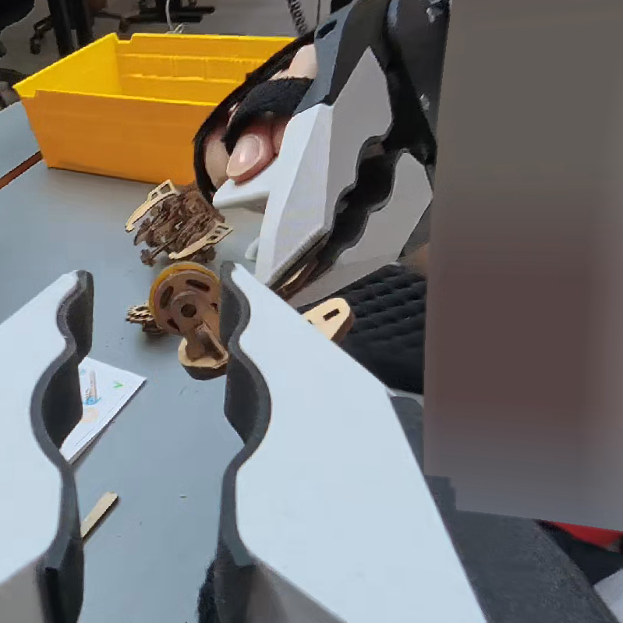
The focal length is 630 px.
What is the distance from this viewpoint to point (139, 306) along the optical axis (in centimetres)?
48.1

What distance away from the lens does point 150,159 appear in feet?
2.218

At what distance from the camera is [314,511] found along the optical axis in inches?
3.06

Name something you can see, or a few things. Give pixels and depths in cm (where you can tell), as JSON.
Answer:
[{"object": "yellow bin", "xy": [142, 97]}, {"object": "partly built wooden model", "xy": [178, 226], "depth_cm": 57.3}]

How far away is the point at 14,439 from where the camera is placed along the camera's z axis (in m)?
0.079

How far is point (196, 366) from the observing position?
16.9 cm

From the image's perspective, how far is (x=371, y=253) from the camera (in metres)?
0.218

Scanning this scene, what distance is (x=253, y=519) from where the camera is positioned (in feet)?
0.246
